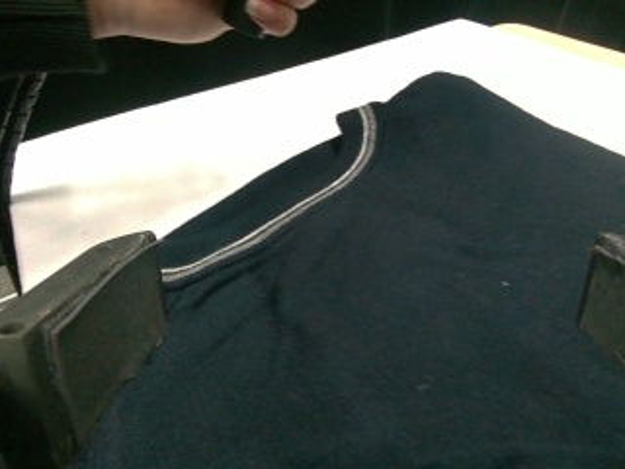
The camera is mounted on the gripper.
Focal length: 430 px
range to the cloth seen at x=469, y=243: 9 in
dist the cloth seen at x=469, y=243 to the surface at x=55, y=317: 8 in
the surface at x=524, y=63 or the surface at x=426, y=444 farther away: the surface at x=524, y=63
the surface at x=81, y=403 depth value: 3 in
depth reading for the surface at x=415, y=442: 6 in
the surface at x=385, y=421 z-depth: 6 in
